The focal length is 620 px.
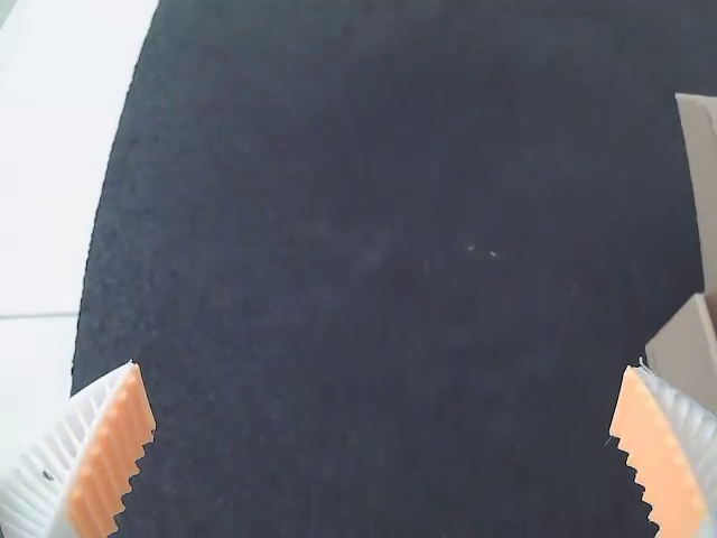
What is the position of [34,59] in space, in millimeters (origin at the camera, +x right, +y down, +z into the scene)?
(-408, -255, 556)

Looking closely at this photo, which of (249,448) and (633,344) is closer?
(249,448)

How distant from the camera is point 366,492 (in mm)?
356

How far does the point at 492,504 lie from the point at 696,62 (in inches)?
20.08

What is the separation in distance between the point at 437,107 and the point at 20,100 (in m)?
0.44

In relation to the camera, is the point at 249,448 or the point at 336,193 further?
the point at 336,193

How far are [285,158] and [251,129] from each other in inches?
1.77

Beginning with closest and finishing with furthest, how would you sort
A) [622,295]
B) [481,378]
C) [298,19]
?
[481,378]
[622,295]
[298,19]

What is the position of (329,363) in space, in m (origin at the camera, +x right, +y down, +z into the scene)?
(-0.036, 0.053, 0.394)

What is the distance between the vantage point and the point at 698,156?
12.48 inches

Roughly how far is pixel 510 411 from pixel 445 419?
1.67 inches

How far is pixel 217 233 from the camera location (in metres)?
0.44

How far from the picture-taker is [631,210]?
45.8 cm

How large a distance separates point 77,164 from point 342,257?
0.26 meters

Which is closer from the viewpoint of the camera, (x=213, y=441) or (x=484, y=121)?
(x=213, y=441)

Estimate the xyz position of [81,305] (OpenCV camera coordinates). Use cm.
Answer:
(-22.6, 1.9, 40.7)

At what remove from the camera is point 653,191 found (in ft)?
1.54

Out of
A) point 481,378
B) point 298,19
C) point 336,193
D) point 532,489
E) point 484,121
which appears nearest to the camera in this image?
point 532,489

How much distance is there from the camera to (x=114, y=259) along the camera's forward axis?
0.43m

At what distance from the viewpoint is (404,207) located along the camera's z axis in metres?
0.45

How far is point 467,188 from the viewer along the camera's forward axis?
0.46 metres

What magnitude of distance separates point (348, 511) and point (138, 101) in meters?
0.40

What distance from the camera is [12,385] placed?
380mm
